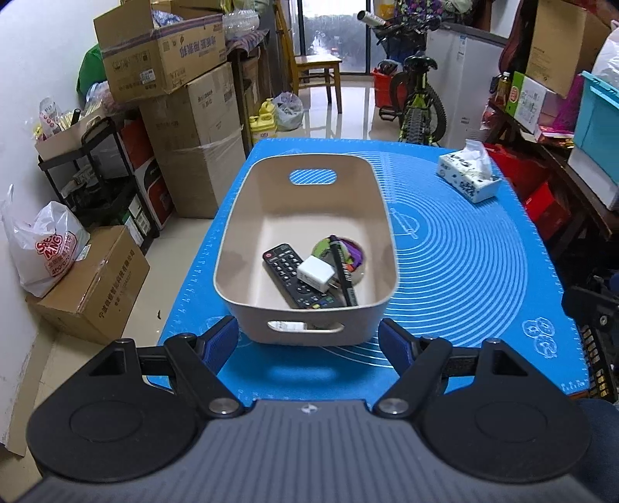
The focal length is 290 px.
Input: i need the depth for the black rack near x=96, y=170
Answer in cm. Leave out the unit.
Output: 76.9
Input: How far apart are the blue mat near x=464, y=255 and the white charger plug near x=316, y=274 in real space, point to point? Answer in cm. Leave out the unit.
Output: 27.4
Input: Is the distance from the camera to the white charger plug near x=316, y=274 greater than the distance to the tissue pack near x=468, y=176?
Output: no
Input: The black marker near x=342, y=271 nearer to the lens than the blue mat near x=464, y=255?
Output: yes
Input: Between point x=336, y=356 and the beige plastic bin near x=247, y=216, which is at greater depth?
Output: beige plastic bin near x=247, y=216
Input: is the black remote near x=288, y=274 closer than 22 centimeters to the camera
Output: no
